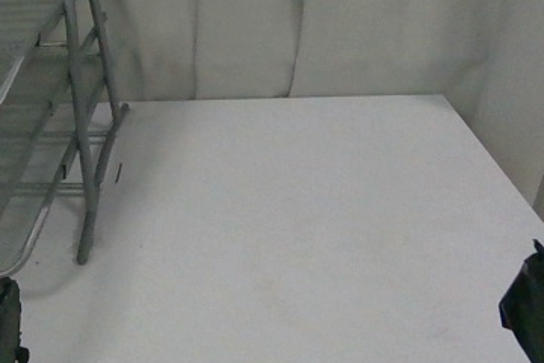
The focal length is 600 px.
Compute the distance along the gripper's forward axis from the finger tips to the rack at (73, 47).
A: 67 cm
B: 40 cm
B
Which direction and how far sideways to align the fingertips with the rack at (73, 47)?
A: right 11 cm
B: left 11 cm
B
